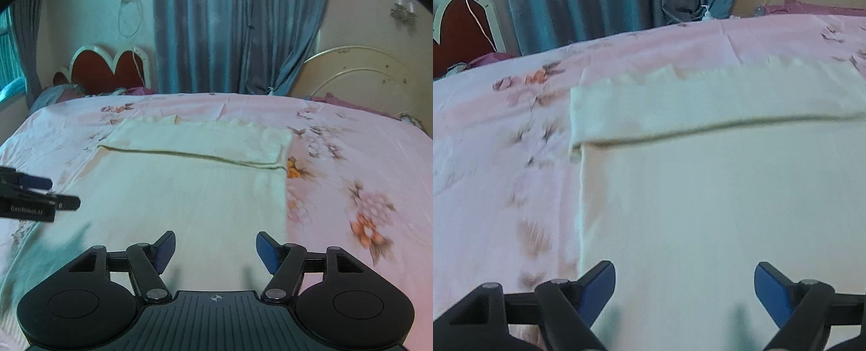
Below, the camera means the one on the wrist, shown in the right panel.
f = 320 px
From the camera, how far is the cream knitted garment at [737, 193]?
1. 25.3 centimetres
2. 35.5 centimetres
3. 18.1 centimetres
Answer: 1.
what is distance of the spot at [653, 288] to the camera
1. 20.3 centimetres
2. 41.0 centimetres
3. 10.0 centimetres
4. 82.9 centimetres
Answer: 1.
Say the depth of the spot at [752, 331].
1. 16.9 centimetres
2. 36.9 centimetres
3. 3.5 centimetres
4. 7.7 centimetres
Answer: 1.
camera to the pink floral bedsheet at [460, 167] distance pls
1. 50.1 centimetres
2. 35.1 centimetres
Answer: 2.
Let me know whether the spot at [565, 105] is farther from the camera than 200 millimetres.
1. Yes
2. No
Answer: 1.
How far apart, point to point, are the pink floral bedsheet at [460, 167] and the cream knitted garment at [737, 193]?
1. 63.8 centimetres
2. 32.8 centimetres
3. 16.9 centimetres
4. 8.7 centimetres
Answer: 2.
